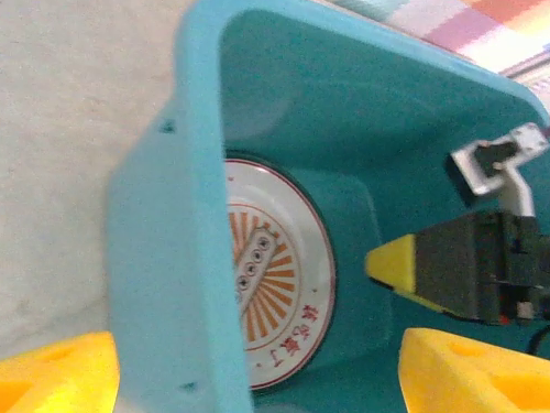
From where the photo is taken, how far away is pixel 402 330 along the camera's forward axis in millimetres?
441

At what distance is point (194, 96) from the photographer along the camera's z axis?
152 mm

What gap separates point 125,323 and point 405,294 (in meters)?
0.171

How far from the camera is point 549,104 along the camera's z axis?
0.749 m

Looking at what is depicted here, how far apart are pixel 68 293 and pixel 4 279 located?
0.039 metres

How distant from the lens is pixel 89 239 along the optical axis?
293 mm

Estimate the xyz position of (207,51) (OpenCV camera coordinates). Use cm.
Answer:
(-2.6, -5.9, 16.1)

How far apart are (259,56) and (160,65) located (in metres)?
0.173

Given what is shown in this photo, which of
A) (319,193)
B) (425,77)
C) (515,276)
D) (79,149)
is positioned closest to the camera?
(515,276)

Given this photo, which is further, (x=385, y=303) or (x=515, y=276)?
(x=385, y=303)

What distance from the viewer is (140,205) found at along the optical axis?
23.5cm

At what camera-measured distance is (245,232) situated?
13.62 inches

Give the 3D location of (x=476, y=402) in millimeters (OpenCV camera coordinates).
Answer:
(30, 29, 66)

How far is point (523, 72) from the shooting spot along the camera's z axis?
2.485 ft

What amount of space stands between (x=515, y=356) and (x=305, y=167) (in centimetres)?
34.1

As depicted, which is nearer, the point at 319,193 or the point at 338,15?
the point at 338,15

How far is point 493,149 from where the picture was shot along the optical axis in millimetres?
303

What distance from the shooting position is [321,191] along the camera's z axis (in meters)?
0.429

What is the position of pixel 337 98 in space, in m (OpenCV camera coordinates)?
(0.040, -0.070, 0.281)

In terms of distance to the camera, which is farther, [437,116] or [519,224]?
[437,116]

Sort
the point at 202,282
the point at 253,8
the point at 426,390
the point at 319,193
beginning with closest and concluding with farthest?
the point at 426,390 → the point at 202,282 → the point at 253,8 → the point at 319,193

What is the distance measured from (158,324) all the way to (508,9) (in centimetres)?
63.6

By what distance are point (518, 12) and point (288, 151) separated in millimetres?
473
